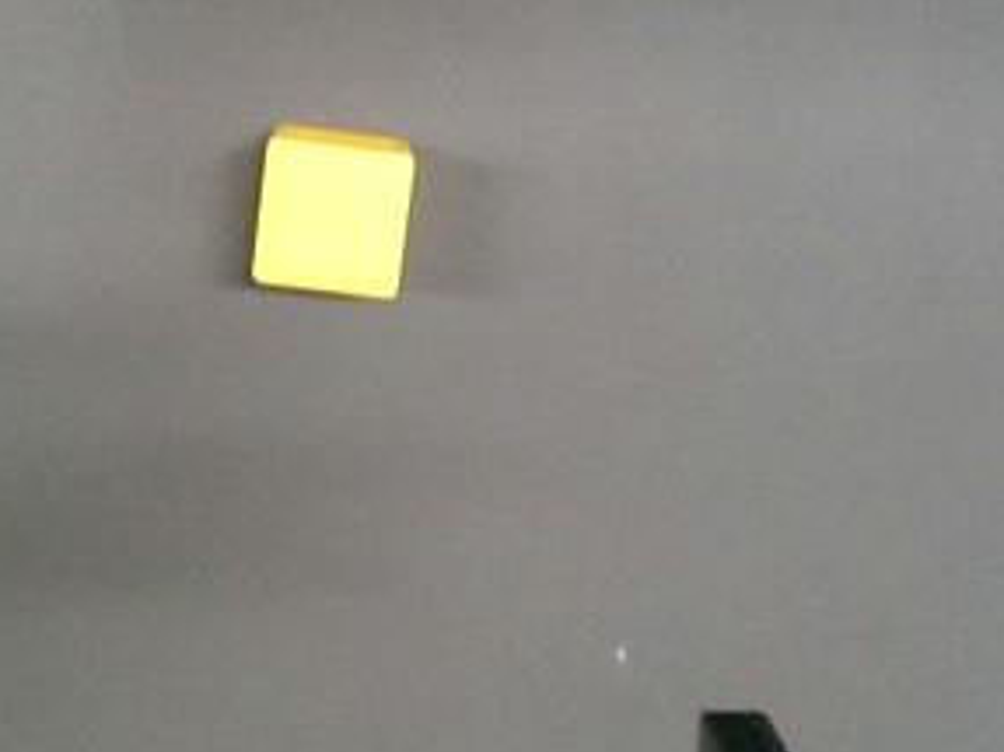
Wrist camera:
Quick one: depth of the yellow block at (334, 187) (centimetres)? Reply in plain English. Maybe 46.1 centimeters.
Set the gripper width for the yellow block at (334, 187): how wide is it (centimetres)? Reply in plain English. About 5.1 centimeters, judging by the image.
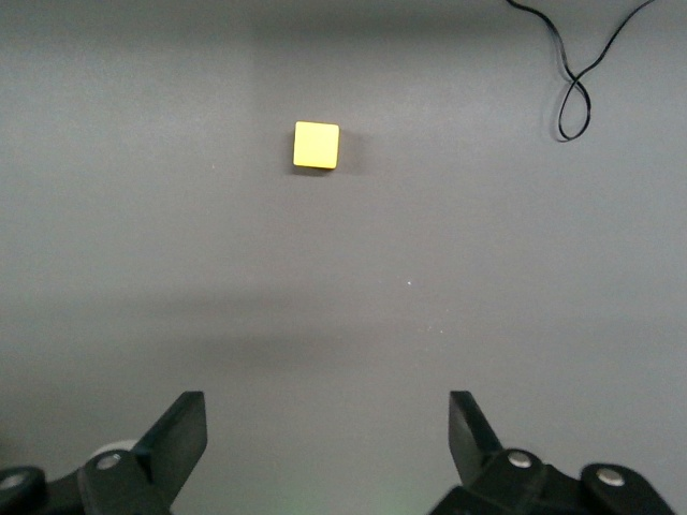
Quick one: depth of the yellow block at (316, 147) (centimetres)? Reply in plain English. Maybe 49.0 centimeters.
